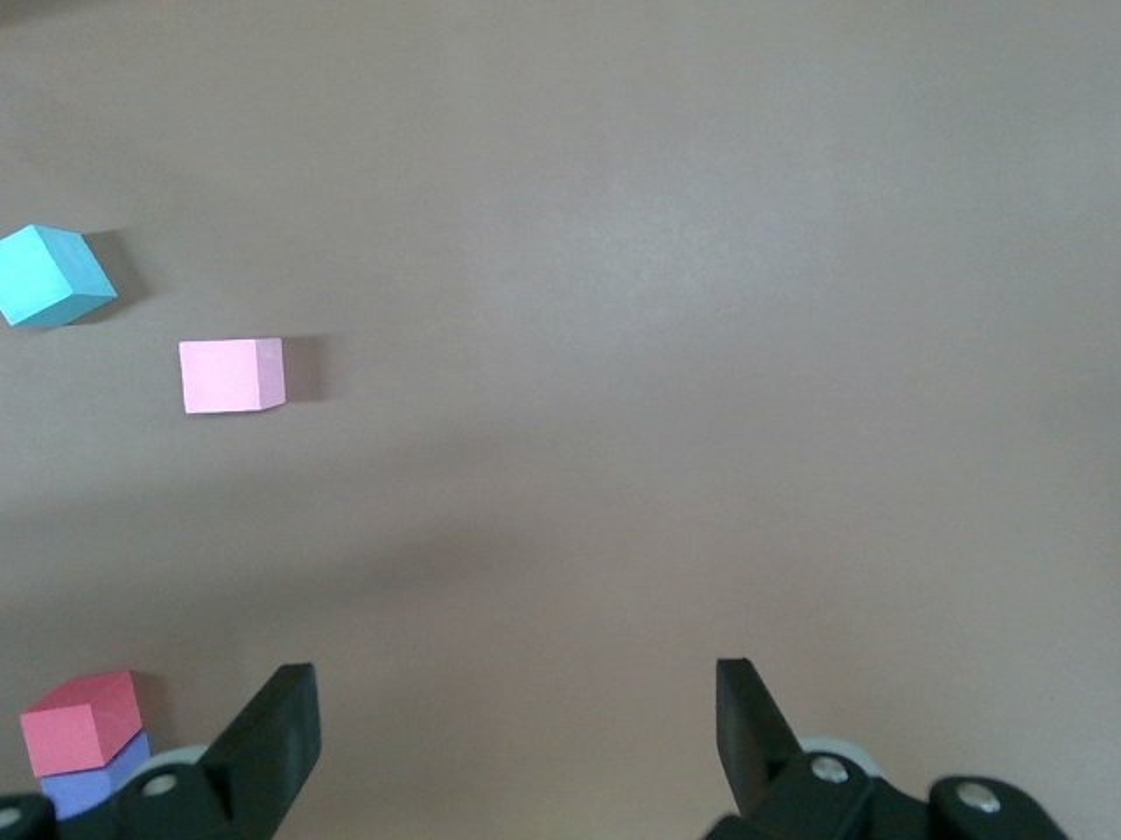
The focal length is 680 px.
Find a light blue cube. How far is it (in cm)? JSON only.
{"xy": [53, 279], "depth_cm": 53.3}
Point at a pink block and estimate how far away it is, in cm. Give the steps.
Pixel: (235, 375)
Edge pixels: (230, 339), (233, 409)
Apparent span = √((233 - 230)² + (409 - 339)²) = 70 px
Actual span ≈ 5.7 cm
Depth = focal length × actual span / apparent span = 680 × 5.7 / 70 = 55.4 cm
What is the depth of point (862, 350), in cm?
62.4
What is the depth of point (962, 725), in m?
0.673
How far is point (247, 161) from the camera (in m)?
0.588
